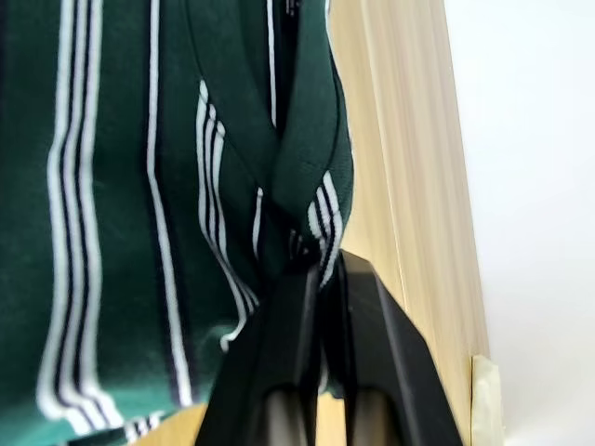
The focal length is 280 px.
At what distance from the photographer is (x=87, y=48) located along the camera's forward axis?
9.6 cm

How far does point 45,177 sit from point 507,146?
69.5cm

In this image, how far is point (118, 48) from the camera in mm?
101

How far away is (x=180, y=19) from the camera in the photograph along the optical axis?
0.11 meters

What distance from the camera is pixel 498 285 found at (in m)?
0.59

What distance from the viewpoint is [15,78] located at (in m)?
0.08

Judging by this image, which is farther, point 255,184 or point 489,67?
point 489,67

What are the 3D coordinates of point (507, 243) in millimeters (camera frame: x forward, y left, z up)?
(577, -420, -11)

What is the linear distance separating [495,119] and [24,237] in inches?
27.97

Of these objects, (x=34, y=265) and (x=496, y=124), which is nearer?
(x=34, y=265)

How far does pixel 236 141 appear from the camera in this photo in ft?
0.35

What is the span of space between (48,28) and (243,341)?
116 mm

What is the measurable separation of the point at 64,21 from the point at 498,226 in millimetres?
692

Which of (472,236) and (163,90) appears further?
(472,236)

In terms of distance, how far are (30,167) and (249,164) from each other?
6.4 centimetres

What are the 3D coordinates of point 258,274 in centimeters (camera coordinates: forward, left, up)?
(9.1, 1.4, -1.2)

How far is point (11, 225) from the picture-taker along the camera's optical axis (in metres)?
0.08

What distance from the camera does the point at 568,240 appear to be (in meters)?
0.52

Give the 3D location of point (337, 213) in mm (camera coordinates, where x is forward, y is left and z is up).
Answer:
(85, -11, 8)

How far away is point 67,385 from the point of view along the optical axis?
0.251ft

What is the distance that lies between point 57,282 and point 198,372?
49mm
